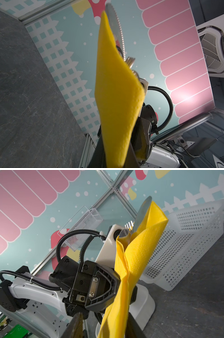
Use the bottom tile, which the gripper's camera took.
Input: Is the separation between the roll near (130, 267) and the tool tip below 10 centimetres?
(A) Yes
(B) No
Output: A
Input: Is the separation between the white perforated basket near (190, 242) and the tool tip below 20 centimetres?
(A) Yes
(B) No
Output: B
